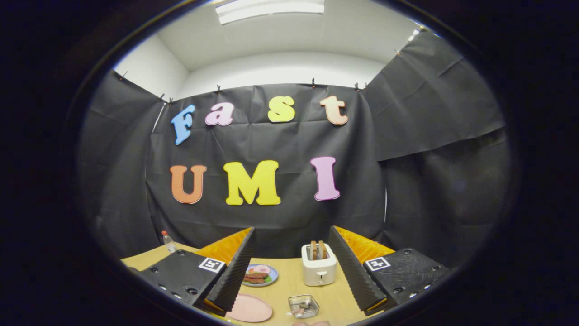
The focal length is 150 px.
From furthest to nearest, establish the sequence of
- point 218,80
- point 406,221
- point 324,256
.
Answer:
point 218,80
point 406,221
point 324,256

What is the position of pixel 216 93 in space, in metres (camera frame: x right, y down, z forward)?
(-0.684, -0.727, 1.003)

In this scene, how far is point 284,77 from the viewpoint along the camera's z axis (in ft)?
3.533

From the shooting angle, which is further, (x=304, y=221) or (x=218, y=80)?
(x=218, y=80)

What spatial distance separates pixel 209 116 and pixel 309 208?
104.7 centimetres

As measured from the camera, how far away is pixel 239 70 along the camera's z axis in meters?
1.135

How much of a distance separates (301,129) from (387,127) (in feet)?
1.829

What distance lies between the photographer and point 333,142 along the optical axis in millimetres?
907

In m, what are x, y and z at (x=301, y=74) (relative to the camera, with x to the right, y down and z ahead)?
(0.075, -0.934, 1.081)

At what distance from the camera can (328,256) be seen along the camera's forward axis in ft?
1.419

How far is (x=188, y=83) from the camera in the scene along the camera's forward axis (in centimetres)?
113.4

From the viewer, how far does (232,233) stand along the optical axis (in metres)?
0.755

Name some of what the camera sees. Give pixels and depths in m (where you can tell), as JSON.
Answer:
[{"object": "small square wire holder", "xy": [303, 305]}, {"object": "wooden table", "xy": [335, 298]}, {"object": "small bottle", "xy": [168, 242]}, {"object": "pink plate", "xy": [249, 307]}, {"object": "white toaster", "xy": [318, 266], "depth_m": 0.370}]

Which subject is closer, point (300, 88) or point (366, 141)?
point (366, 141)

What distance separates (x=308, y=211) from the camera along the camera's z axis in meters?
0.809

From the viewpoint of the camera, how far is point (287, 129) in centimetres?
92.6

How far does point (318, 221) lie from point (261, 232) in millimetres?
351

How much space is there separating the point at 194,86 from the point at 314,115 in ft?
4.675
